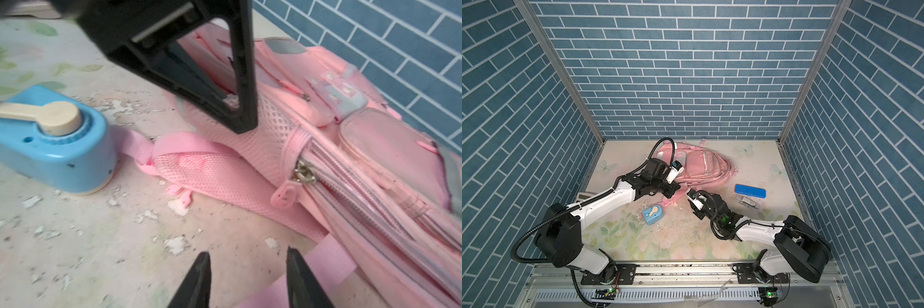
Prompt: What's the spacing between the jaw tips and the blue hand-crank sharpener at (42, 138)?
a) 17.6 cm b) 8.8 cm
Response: a

